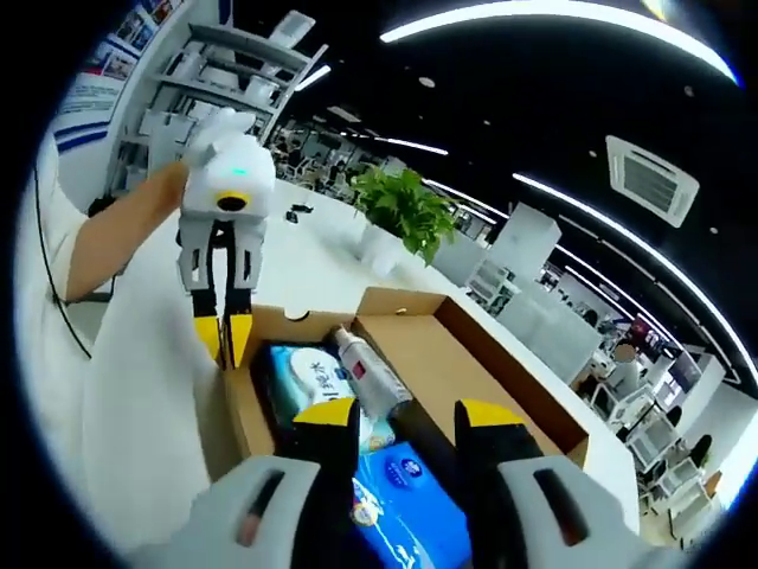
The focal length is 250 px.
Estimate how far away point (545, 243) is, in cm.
455.4
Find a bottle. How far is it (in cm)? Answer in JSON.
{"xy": [377, 385], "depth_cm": 21.1}
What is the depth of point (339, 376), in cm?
23.1
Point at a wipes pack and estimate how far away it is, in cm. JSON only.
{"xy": [309, 378], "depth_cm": 20.6}
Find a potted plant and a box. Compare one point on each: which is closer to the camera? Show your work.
Potted plant: at (406, 213), depth ≈ 69.8 cm
Box: at (441, 352), depth ≈ 30.6 cm
Compare the depths: 30.6 < 69.8
Answer: box
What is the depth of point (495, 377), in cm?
30.7
